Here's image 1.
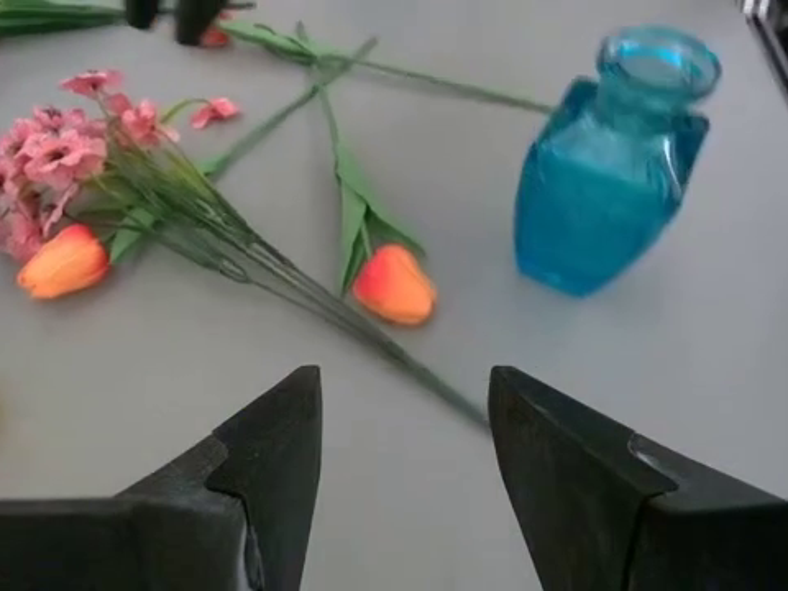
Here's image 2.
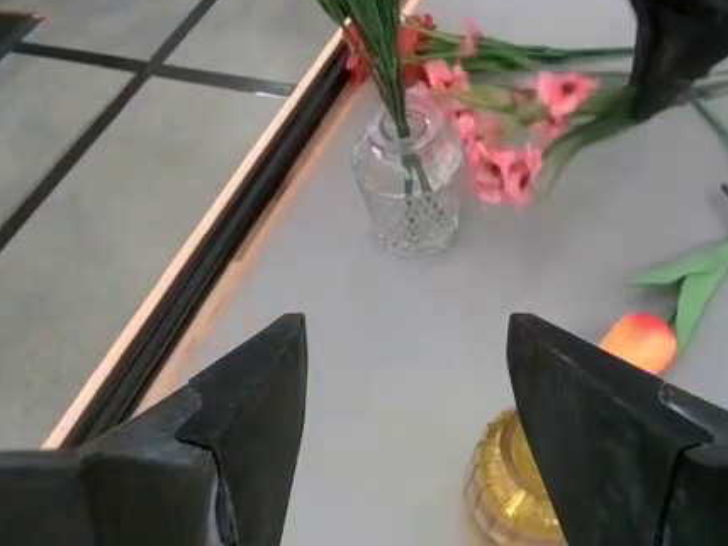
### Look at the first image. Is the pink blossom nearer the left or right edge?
left

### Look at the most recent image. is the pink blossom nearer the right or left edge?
right

